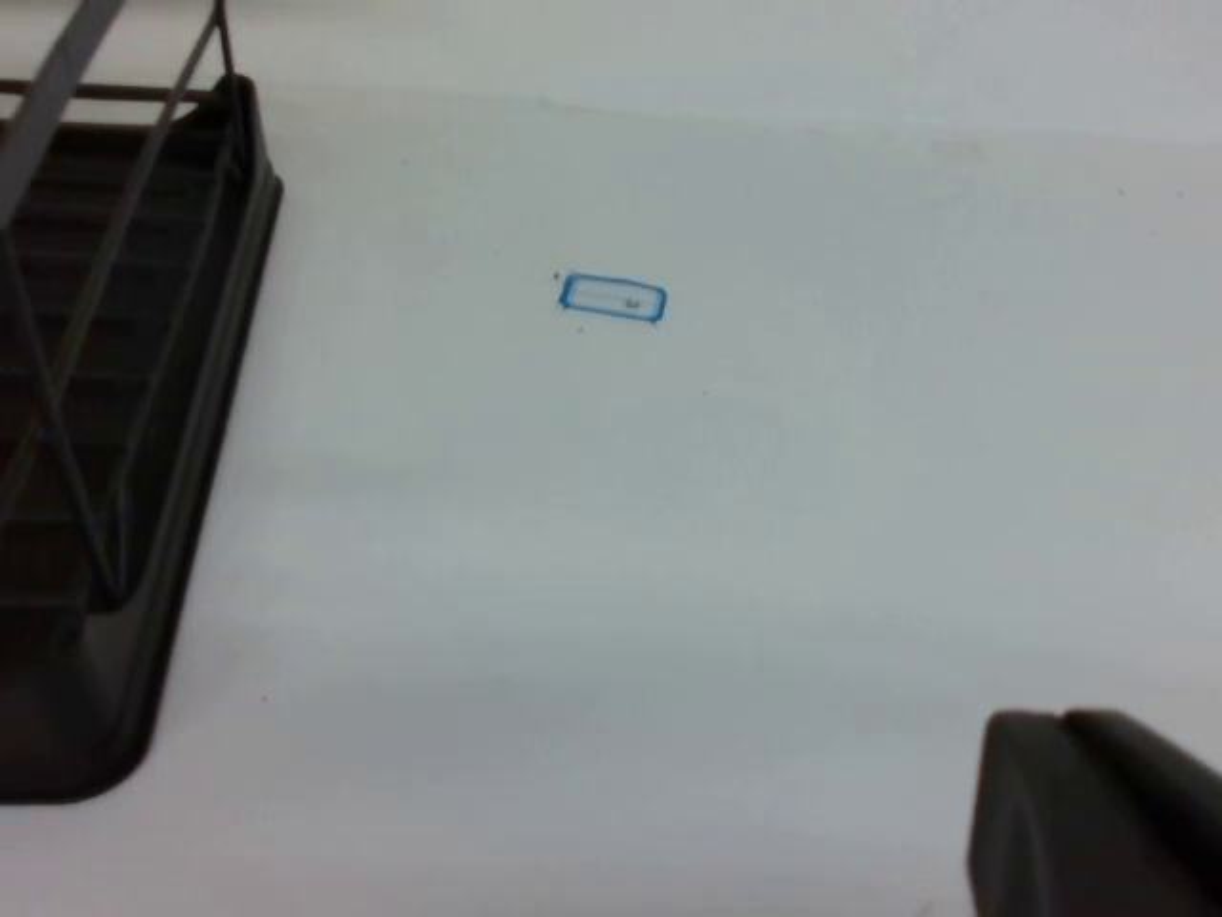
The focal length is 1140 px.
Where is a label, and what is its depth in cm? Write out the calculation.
Location: (611, 298)
Endpoints: (563, 288), (664, 305)
Span in the image = √((664 - 563)² + (305 - 288)²) = 102 px
Physical span ≈ 3.7 cm
Depth = focal length · physical span / span in the image = 1140 · 3.7 / 102 = 41.4 cm
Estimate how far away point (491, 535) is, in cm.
32.5
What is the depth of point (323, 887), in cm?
25.2
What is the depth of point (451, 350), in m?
0.383
